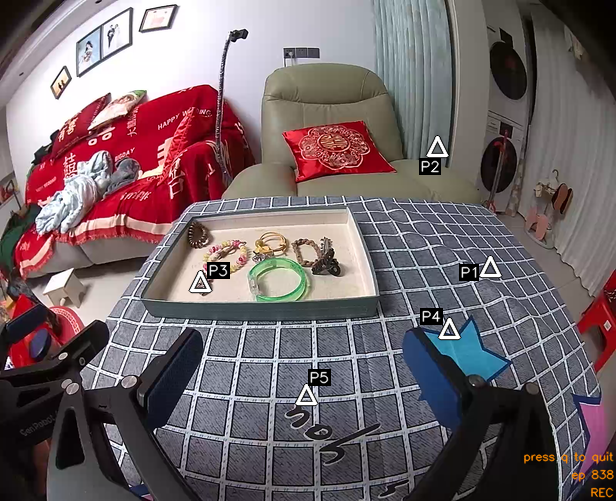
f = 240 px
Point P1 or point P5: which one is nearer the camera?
Point P5

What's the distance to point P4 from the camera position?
23.2 cm

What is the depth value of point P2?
97.3 cm

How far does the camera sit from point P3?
31.5 cm

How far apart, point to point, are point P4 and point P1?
17.8 cm

